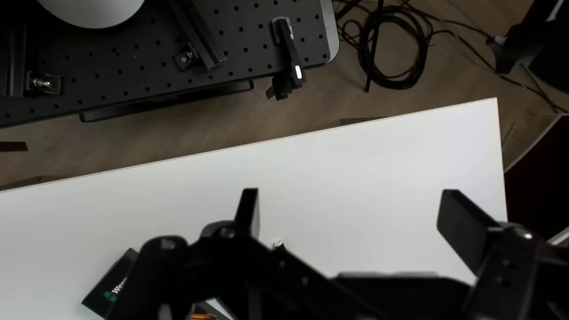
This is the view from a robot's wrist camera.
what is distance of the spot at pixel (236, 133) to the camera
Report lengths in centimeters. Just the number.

131.7

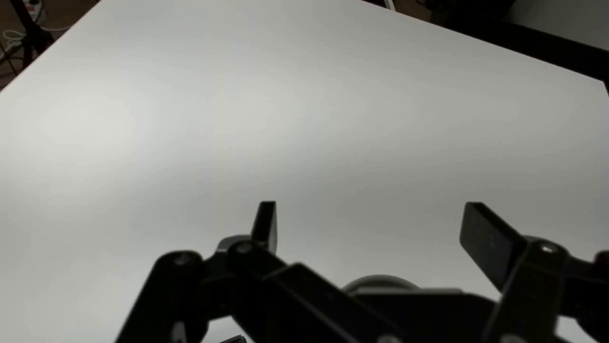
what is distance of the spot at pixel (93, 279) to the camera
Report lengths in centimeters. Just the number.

28.9

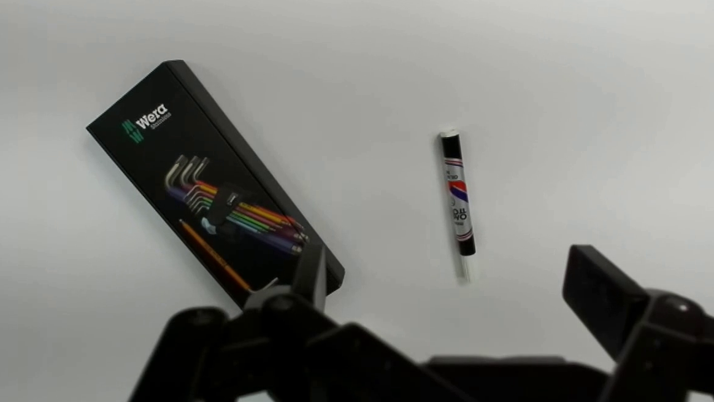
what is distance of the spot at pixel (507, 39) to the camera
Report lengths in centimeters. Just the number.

37.8

